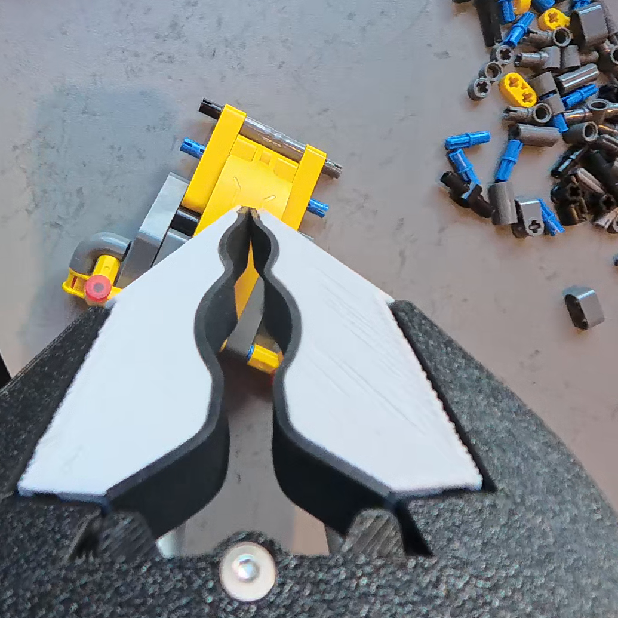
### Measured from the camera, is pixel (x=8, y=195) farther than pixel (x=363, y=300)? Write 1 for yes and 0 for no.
1

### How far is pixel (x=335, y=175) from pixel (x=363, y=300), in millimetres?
approx. 87 mm

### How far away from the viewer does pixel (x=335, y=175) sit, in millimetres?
approx. 174 mm

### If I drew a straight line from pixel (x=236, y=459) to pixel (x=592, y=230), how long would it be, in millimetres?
approx. 166 mm

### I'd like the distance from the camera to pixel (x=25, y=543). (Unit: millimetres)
approx. 57 mm

